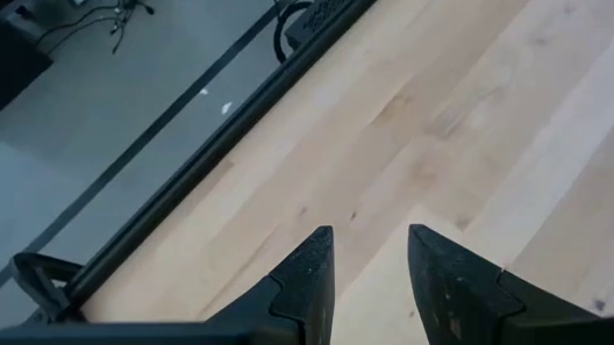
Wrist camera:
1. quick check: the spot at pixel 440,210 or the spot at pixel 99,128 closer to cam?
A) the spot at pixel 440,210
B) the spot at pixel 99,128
A) the spot at pixel 440,210
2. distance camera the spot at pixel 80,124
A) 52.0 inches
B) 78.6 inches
B) 78.6 inches
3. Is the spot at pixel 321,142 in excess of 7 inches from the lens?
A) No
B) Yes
B) Yes
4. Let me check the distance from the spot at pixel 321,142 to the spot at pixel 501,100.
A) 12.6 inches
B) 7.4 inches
B) 7.4 inches
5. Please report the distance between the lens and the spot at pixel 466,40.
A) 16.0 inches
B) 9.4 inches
A) 16.0 inches
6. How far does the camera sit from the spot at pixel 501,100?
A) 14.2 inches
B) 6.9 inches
A) 14.2 inches
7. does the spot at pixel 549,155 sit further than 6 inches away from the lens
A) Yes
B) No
A) Yes
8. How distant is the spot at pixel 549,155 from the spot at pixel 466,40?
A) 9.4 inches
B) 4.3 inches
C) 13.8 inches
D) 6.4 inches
D) 6.4 inches
